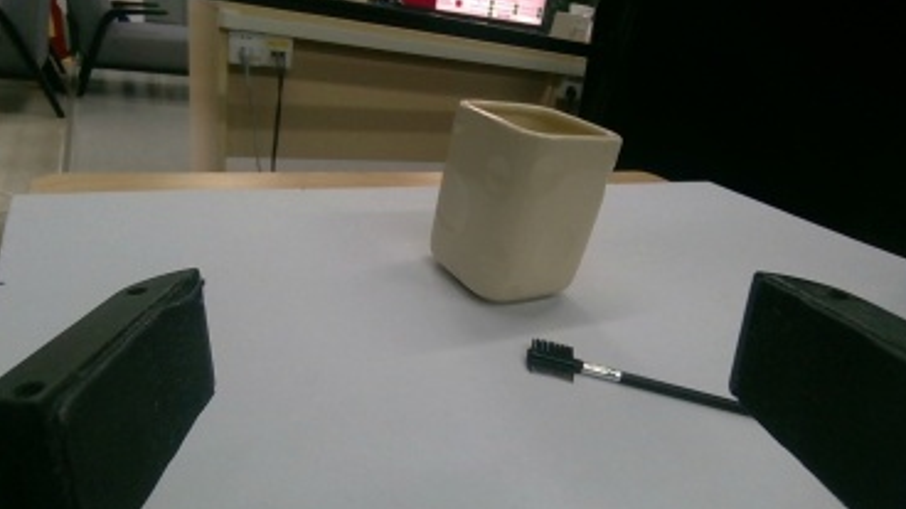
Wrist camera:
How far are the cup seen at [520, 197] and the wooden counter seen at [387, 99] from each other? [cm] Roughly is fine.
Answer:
157
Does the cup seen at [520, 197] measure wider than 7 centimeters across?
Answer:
yes
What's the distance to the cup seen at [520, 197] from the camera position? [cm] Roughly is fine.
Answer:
29
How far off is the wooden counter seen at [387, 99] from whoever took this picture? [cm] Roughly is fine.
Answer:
175
